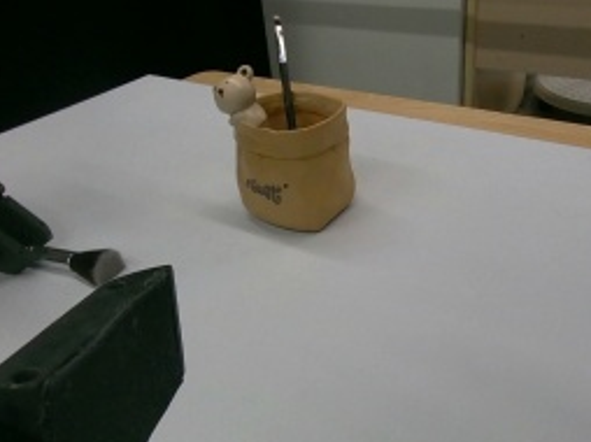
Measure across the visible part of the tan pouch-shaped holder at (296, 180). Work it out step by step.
Physical size ~ 7.5 cm
Edges: (237, 164), (348, 159)
Size in pixels = sqrt((348 - 237)**2 + (164 - 159)**2) = 111 px
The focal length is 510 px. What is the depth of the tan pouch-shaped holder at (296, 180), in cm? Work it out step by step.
Distance = focal length * physical size / size in pixels = 510 * 7.5 / 111 = 34.5 cm
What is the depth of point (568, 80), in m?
1.922
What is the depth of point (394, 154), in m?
0.441
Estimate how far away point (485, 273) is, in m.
0.305
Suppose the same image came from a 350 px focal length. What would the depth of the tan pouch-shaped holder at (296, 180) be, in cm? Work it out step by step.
Distance = focal length * physical size / size in pixels = 350 * 7.5 / 111 = 23.6 cm
